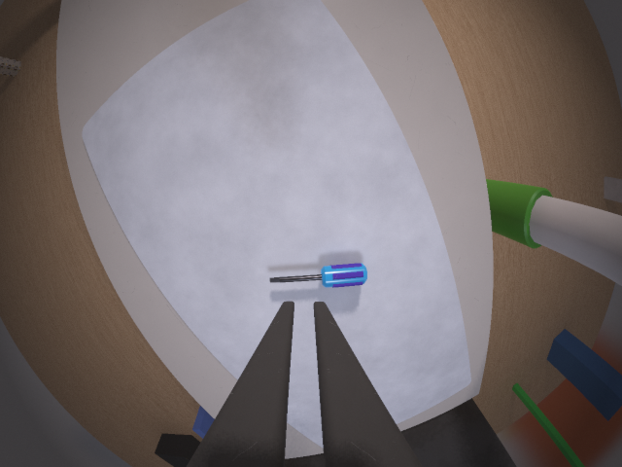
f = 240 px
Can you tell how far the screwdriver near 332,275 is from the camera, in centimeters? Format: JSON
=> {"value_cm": 23.4}
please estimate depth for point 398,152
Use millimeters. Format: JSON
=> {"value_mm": 228}
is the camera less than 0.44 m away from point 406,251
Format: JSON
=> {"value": true}
